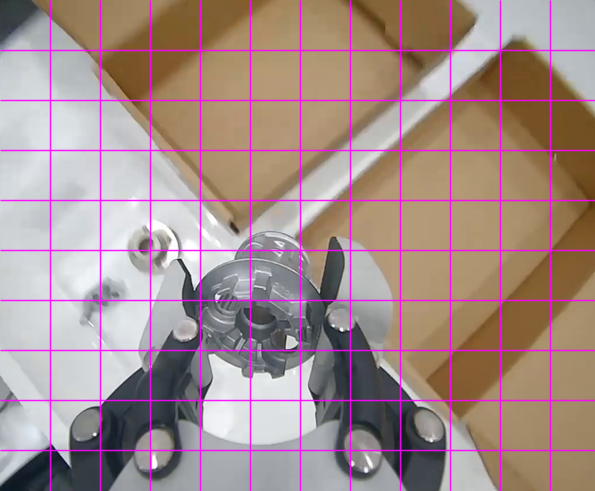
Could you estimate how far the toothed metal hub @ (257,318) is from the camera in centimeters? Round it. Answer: 12 centimetres.
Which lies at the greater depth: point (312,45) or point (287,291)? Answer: Point (312,45).
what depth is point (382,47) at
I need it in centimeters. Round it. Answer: 33 centimetres.
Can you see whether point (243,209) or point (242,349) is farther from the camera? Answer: Point (243,209).
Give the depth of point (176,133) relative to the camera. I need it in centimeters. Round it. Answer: 30 centimetres.
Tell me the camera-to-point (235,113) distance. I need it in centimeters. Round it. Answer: 31 centimetres.
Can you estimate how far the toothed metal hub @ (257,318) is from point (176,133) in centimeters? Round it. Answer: 27 centimetres.
